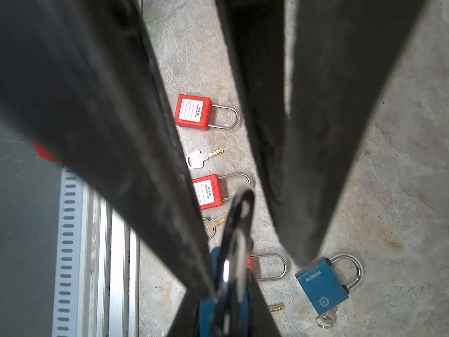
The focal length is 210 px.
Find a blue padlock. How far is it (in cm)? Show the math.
Pixel: (325, 291)
Edges: (309, 299), (362, 276)
Size in the image = √((362 - 309)² + (299 - 276)²) = 58 px
Real size ≈ 6.8 cm
Distance = focal length × real size / size in the image = 210 × 6.8 / 58 = 24.6 cm
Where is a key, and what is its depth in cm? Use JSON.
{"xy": [197, 157], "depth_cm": 30.3}
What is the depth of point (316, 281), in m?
0.24
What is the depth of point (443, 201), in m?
0.24
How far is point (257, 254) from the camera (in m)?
0.27
